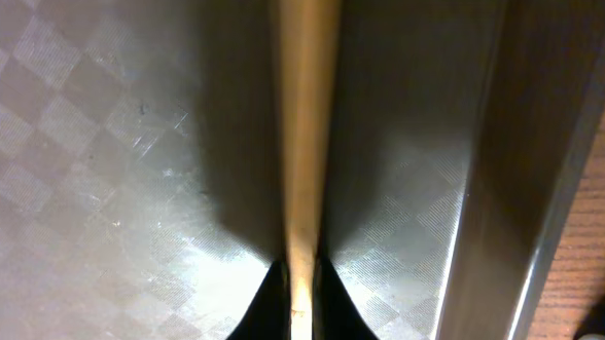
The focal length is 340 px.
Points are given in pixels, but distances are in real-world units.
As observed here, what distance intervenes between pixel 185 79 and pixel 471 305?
0.324ft

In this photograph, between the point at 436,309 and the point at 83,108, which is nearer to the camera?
the point at 83,108

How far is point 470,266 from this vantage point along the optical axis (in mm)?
93

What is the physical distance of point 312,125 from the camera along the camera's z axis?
3.13 inches

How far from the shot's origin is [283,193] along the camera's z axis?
8.7cm

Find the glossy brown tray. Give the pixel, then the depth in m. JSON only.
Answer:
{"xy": [93, 136], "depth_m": 0.083}

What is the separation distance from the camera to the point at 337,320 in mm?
61

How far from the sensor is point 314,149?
0.268 ft

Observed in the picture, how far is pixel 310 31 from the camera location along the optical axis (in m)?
0.071

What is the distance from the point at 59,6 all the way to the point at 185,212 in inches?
2.20

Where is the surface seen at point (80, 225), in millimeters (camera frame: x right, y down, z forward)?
(-64, 16, 94)

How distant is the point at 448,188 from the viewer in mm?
84

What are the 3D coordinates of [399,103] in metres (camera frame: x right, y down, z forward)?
(0.022, -0.015, 0.077)

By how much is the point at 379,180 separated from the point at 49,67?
0.275 feet

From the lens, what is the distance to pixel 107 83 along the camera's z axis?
0.078m

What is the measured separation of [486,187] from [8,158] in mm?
124

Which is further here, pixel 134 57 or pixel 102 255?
pixel 102 255
